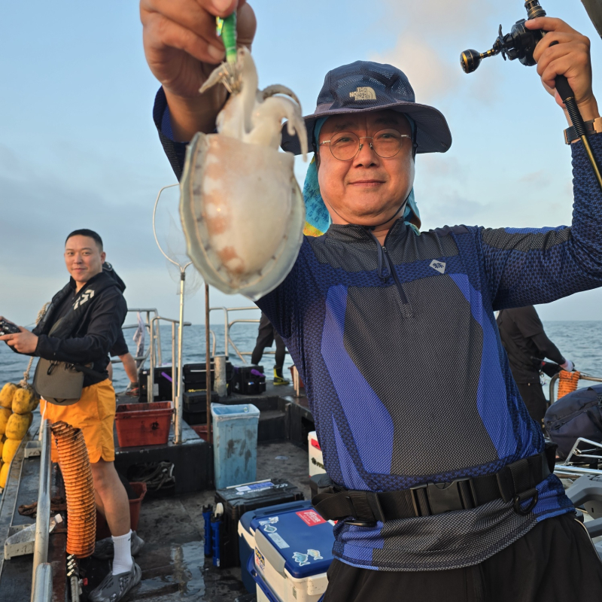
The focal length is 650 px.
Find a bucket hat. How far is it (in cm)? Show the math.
Position in the image: (373, 97)
Edge pixels: (319, 95), (442, 115)
Size in the image = sqrt((442 - 319)^2 + (115 - 95)^2) = 125 px
True size: about 22.0 cm
Distance = focal length * true size / size in the image = 650 * 22.0 / 125 = 114.4 cm
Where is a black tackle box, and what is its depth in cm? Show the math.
Position in the image: (244, 504)
Edge pixels: (220, 567), (278, 478)
Size in the image = sqrt((278 - 220)^2 + (567 - 478)^2) = 106 px
True size: about 33.3 cm
Distance = focal length * true size / size in the image = 650 * 33.3 / 106 = 204.2 cm
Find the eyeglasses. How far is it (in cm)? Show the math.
Position in the image: (377, 144)
Edge pixels: (318, 145), (411, 139)
Size in the image = sqrt((411 - 318)^2 + (145 - 139)^2) = 93 px
True size: about 15.9 cm
Distance = focal length * true size / size in the image = 650 * 15.9 / 93 = 111.1 cm
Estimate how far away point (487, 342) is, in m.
1.035
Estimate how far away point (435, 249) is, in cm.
111.0
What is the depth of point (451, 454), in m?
0.964
